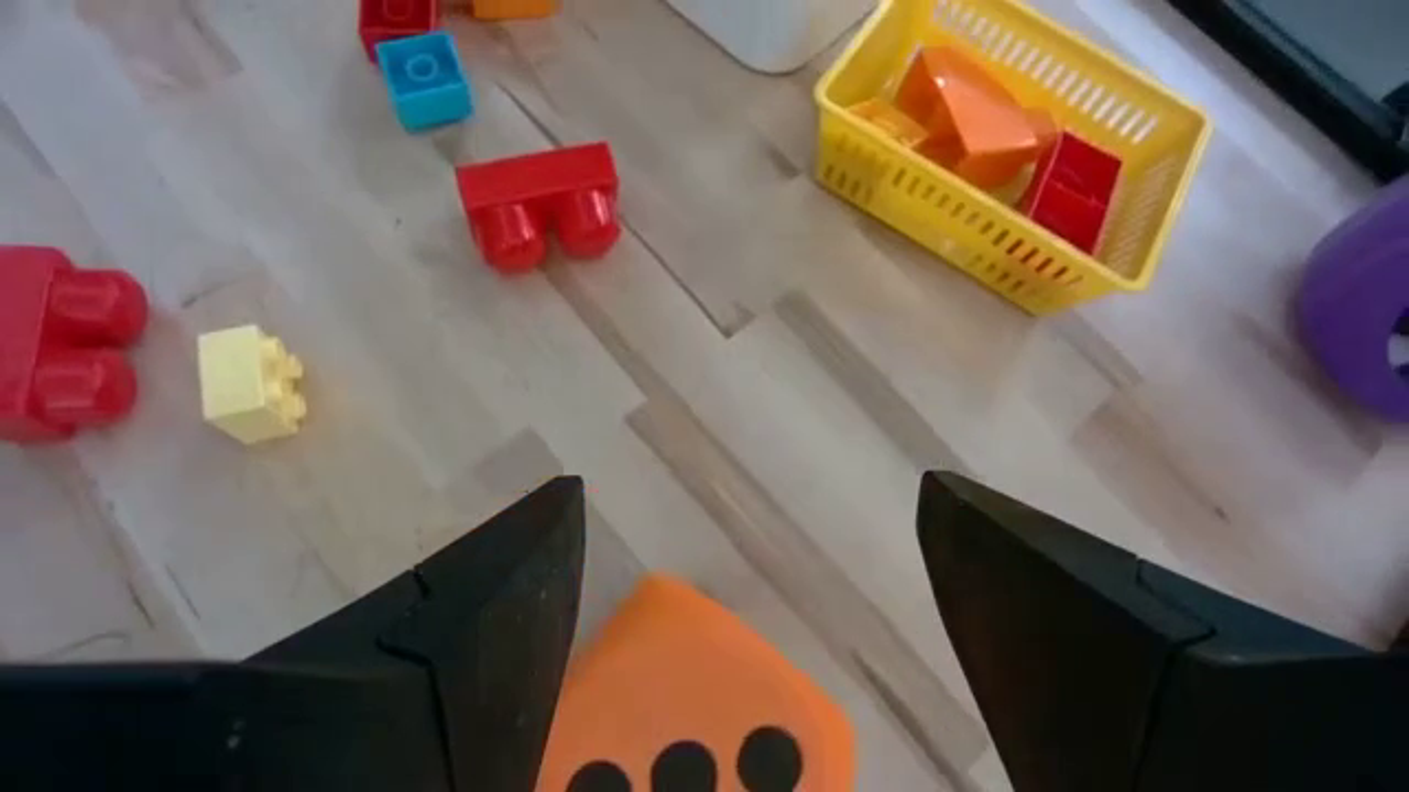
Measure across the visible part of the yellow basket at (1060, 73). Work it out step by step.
Actual span ≈ 15.2 cm
Edge pixels: (849, 47), (1164, 241)
Span in the image = √((1164 - 849)² + (241 - 47)²) = 370 px
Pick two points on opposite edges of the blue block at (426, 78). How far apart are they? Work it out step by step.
Actual span ≈ 3.2 cm
Edge pixels: (390, 91), (462, 67)
Span in the image = √((462 - 390)² + (91 - 67)²) = 76 px
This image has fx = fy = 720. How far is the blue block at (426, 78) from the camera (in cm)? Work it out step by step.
Depth = focal length · actual span / span in the image = 720 · 3.2 / 76 = 30.3 cm
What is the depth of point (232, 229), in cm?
29.5
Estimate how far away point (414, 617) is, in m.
0.06
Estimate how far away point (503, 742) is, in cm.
7.2
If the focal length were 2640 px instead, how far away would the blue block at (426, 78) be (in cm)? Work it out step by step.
Depth = focal length · actual span / span in the image = 2640 · 3.2 / 76 = 111.2 cm
